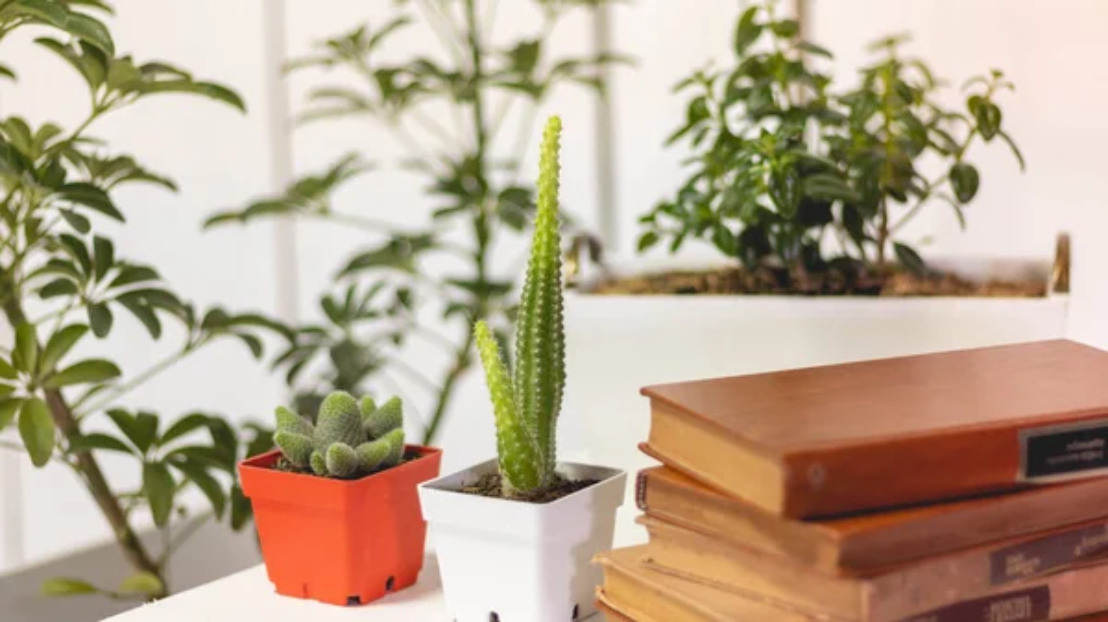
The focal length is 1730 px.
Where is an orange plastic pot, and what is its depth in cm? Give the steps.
Pixel: (340, 528)
Edges: (257, 526), (425, 530)
Size in the image = √((425 − 257)² + (530 − 526)²) = 168 px
Real size ≈ 6.5 cm
Depth = focal length × real size / size in the image = 1730 × 6.5 / 168 = 66.9 cm
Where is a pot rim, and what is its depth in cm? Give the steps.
Pixel: (493, 464)
Edges: (418, 486), (625, 477)
Size in the image = √((625 − 418)² + (486 − 477)²) = 207 px
Real size ≈ 7.6 cm
Depth = focal length × real size / size in the image = 1730 × 7.6 / 207 = 63.5 cm
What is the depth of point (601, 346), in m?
0.801
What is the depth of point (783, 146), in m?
0.781
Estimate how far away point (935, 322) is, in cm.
75.6
